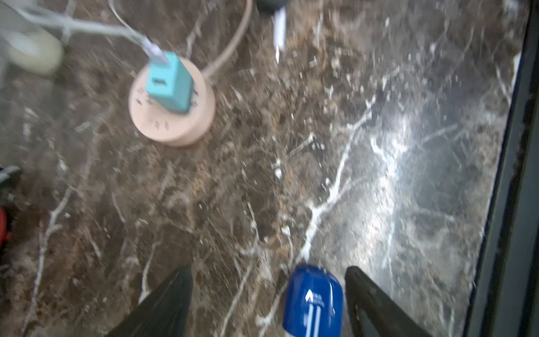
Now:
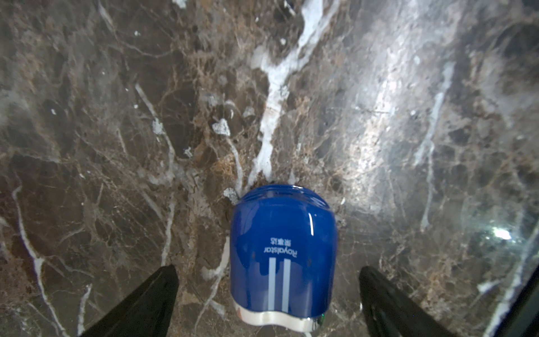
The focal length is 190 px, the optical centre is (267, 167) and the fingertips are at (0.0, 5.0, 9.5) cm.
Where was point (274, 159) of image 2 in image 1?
[311, 252]
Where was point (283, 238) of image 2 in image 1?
[318, 294]
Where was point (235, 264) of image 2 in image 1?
[290, 308]
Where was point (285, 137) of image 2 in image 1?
[318, 241]
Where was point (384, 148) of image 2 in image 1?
[366, 255]
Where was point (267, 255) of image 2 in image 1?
[309, 303]
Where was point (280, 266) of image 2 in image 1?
[315, 311]
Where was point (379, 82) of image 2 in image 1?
[362, 223]
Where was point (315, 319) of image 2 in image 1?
out of view
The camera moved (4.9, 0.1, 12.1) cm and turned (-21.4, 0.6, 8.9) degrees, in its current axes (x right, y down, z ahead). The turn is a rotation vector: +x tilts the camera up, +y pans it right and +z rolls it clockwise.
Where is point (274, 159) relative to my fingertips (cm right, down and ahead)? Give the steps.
Match in image 1: (311, 252)
Lens distortion: small
Without the rotation = (311, 252) rotated by (21.4, -0.6, -8.9) degrees = (312, 169)
Parallax in x = 312 - 274 = 38 px
Pixels from centre = 312 - 267 = 45 px
Depth = (focal length · move right - pixels from centre · move ahead) / parallax = (190 · 4.9 - 45 · 12.1) / 38 = (931 - 544.5) / 38 = 386.5 / 38 = 10.2 cm
Right of the camera = (x - centre x) · depth / focal length = (274 - 267) · 10.2 / 190 = 0.4 cm
Down from the camera = (y - centre y) · depth / focal length = (159 - 167) · 10.2 / 190 = -0.4 cm
From the fingertips = (right, down, depth) - fingertips = (0.4, -0.4, 10.2) - (0.0, 5.0, 9.5) = (0.4, -5.4, 0.7) cm
If I closed now, would that point be between the fingertips? no
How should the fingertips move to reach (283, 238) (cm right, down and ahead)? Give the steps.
Match in image 1: (318, 294)
Lens distortion: small, but non-square pixels can throw off triangulation
Estimated depth ≈ 8.6 cm
Right of the camera ≈ 0.8 cm
Down from the camera ≈ 3.0 cm
From the fingertips = (right, down, depth) - fingertips = (0.8, 3.0, 8.6) - (0.0, 5.0, 9.5) = (0.8, -2.0, -0.9) cm
If I closed now, would that point be between the fingertips? no
